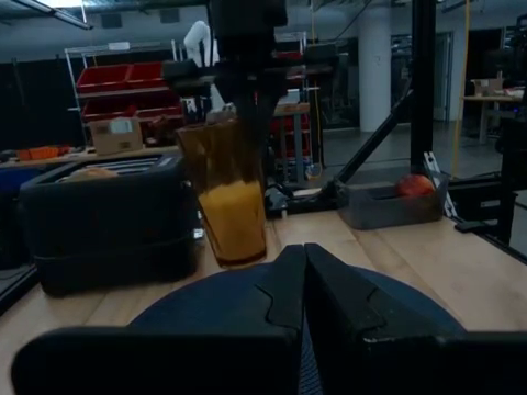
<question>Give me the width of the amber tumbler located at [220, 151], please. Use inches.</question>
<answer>approx. 2.8 inches</answer>
